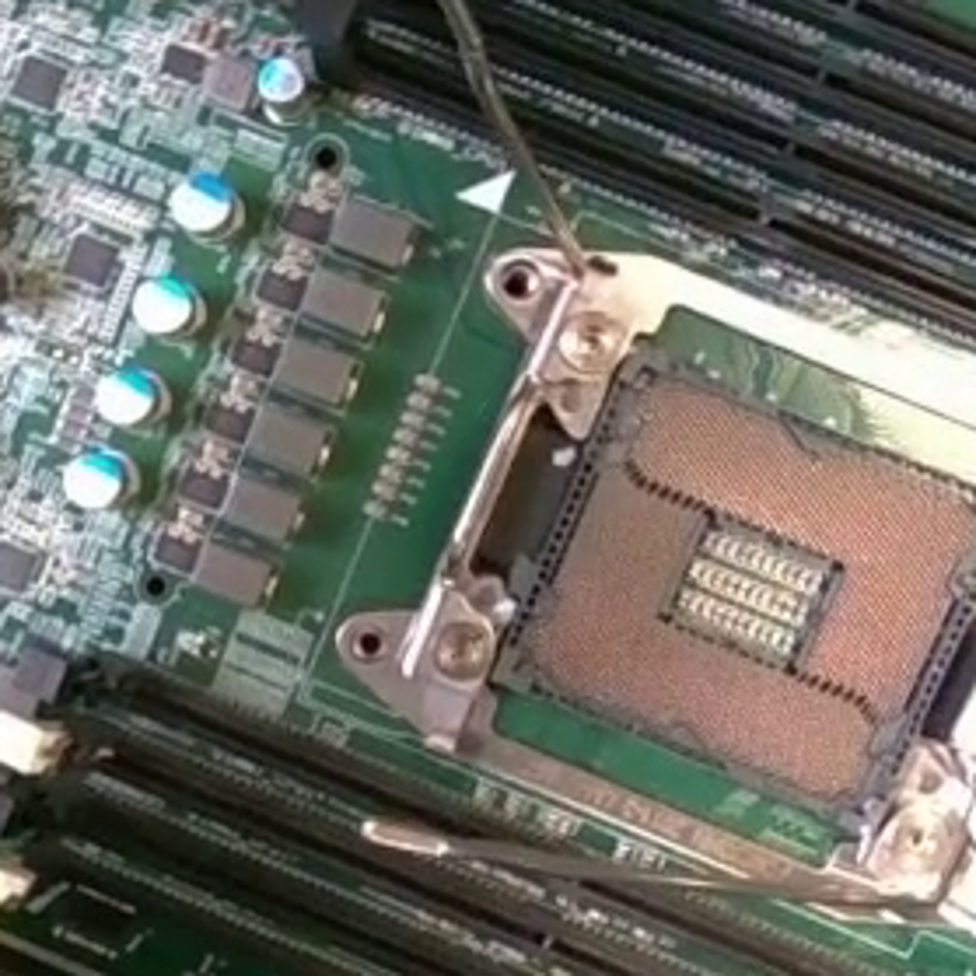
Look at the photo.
<question>How wide is the processor chip located at (757, 582), so I know how far to open the claw?
(a) 9.1 cm (b) 5.8 cm</question>
<answer>(b) 5.8 cm</answer>
<question>Camera distance of the processor chip located at (757, 582)?
(a) 19.7 cm (b) 10.5 cm</question>
<answer>(a) 19.7 cm</answer>
